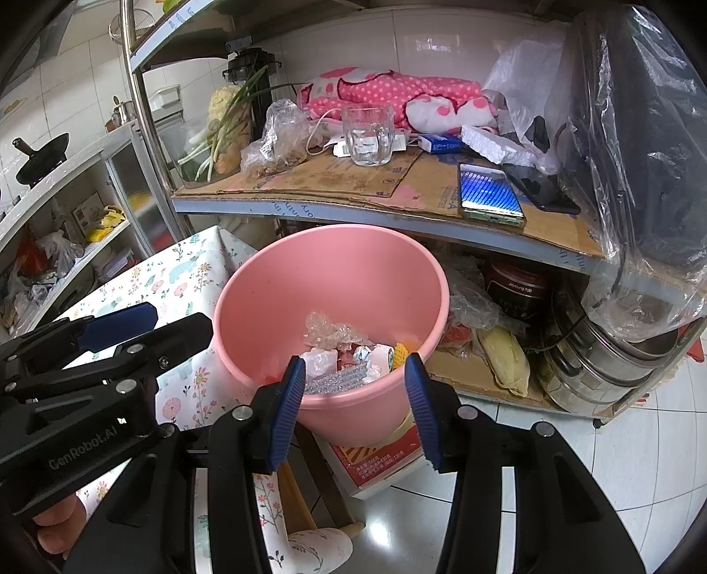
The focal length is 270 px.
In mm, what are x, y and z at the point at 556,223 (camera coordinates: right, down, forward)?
(239, -79, 248)

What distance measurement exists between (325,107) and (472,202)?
1.338 ft

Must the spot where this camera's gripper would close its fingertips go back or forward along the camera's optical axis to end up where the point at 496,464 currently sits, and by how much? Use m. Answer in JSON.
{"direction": "back", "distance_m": 0.077}

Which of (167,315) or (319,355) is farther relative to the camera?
(319,355)

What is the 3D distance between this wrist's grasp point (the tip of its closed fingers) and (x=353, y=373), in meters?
0.228

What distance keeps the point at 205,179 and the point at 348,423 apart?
0.534 meters

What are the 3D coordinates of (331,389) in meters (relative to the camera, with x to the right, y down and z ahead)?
(-0.028, 0.122, 0.320)

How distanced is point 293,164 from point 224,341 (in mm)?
343

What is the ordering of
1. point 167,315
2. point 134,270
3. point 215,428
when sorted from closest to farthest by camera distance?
point 215,428
point 167,315
point 134,270

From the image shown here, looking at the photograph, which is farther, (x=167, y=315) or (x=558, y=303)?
(x=558, y=303)

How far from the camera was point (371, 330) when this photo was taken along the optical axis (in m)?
0.408

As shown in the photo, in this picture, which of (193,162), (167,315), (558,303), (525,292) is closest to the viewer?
(167,315)

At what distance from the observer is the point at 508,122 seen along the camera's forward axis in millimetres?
381

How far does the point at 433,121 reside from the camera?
0.438m

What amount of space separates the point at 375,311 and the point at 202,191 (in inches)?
16.46

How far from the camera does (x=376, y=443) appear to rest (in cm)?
33.8

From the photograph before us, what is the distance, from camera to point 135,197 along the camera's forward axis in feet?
2.363

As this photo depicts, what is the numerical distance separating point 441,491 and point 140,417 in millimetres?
637

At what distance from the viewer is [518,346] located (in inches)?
19.41

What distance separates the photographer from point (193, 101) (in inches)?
29.73

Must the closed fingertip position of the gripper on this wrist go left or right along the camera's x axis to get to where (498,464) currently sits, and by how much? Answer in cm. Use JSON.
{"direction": "right", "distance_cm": 3.6}

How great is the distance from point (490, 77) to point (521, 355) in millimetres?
545

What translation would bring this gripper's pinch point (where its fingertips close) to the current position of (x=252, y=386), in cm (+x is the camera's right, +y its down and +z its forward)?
(-7.7, 3.5, 5.5)

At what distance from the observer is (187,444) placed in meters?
0.064

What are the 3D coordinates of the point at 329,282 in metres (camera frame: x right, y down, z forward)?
(-0.033, -0.010, 0.363)

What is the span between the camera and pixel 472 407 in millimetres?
76

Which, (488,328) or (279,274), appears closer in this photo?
(279,274)
